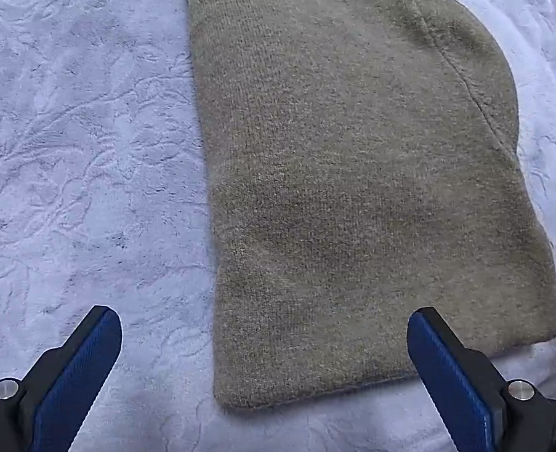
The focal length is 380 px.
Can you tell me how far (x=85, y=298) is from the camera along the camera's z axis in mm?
171

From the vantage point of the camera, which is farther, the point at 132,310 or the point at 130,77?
the point at 130,77

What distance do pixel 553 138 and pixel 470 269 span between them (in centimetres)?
16.9

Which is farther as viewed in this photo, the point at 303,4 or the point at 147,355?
the point at 303,4

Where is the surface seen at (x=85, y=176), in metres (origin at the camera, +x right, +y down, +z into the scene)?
(-0.105, -0.026, 0.185)

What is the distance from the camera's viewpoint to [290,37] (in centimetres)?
18.8

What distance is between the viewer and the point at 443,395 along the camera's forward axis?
0.288 feet

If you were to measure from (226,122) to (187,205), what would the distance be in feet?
0.156

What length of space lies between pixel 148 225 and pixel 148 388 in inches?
3.27

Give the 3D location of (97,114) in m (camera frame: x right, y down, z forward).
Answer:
(-0.104, -0.064, 0.194)

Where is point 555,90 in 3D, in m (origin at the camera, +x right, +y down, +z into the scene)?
(0.264, -0.121, 0.269)

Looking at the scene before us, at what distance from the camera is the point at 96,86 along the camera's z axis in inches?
7.77

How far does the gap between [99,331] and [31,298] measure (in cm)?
10.5

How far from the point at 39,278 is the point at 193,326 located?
3.40 inches

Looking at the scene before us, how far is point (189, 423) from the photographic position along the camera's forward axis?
0.538 feet

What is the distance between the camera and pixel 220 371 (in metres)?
0.165

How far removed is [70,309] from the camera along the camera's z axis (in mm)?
168

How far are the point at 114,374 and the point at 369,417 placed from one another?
0.131 meters

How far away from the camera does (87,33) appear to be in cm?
20.3

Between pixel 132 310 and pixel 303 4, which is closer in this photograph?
pixel 132 310

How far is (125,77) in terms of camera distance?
0.662ft
